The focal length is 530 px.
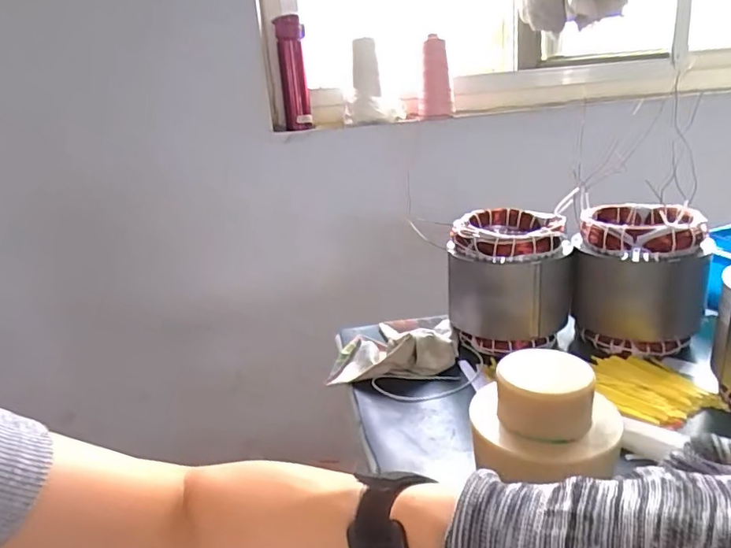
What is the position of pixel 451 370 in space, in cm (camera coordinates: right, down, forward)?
(10.4, 11.7, 64.2)

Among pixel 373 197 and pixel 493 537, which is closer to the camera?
pixel 493 537

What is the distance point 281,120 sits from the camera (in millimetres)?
1126

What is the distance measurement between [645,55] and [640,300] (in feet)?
2.780

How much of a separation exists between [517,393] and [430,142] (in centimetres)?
75.6

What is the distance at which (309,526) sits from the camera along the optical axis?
0.913ft

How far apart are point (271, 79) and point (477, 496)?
1005mm

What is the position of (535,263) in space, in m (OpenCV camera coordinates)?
(0.200, -0.013, 0.625)

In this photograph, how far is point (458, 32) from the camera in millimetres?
1070

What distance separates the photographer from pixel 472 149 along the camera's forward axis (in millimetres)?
1064

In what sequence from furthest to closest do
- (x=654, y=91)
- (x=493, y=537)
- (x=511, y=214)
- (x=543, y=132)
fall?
(x=654, y=91), (x=543, y=132), (x=511, y=214), (x=493, y=537)

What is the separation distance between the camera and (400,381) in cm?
64.6

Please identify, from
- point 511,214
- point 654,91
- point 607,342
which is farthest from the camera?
point 654,91

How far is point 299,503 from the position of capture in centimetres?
28.8

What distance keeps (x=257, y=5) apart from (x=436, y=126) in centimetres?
41.1

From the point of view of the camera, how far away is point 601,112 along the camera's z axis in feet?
3.638

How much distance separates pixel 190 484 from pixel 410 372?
35.7 centimetres

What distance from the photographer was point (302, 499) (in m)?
0.289

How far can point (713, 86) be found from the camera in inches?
48.95

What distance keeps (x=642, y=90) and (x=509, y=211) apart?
0.713 metres

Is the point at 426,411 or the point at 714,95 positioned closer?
the point at 426,411

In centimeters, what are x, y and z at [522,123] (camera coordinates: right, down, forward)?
(31.3, -30.1, 105.9)

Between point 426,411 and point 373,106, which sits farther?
point 373,106
